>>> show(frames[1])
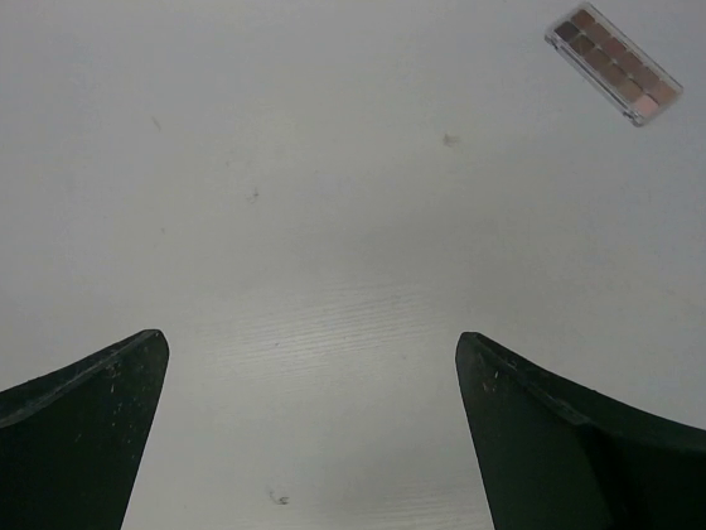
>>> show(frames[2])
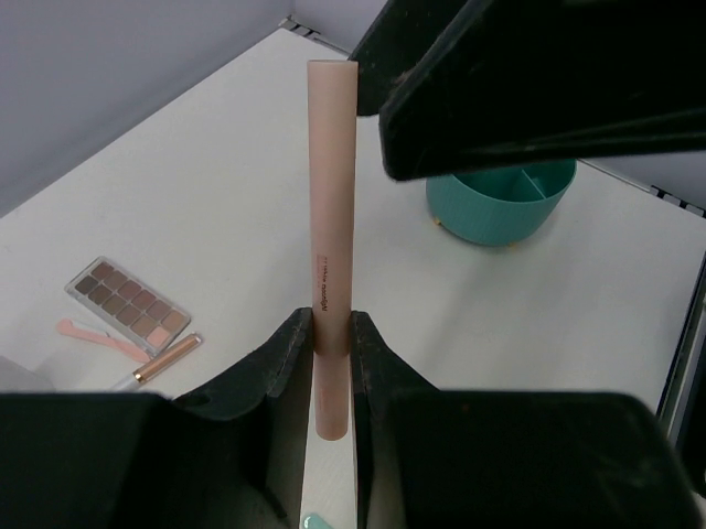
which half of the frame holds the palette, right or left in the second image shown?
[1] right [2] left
[2]
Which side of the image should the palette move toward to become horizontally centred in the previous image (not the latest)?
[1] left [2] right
[1]
